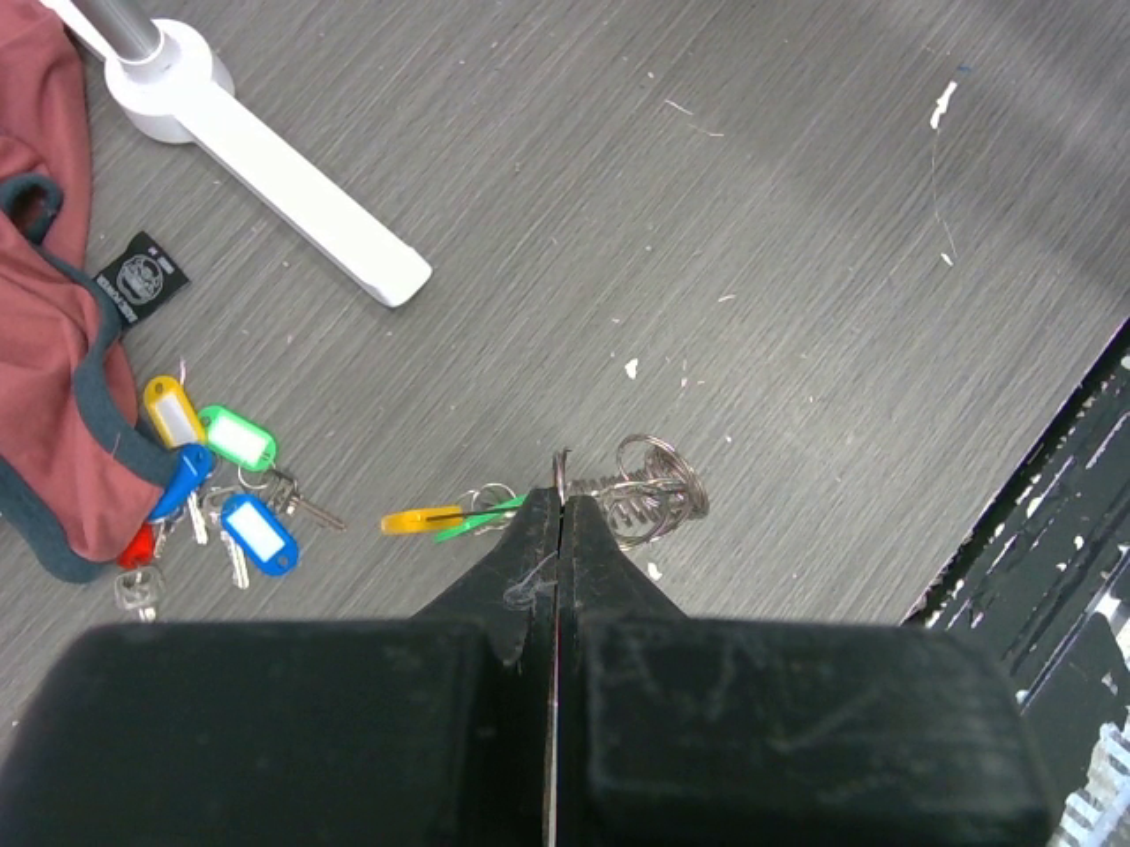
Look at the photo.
Physically, the green-tagged key seen at (237,440) is about 1.9 inches in length.
The range from the camera to the yellow tag seen at (170,410) is 14.2 inches.
The green-tagged key seen at (237,440) sits 14.1 inches from the camera.
Between the green-tagged key seen at (237,440) and the yellow tag seen at (170,410), the distance is 1.5 inches.
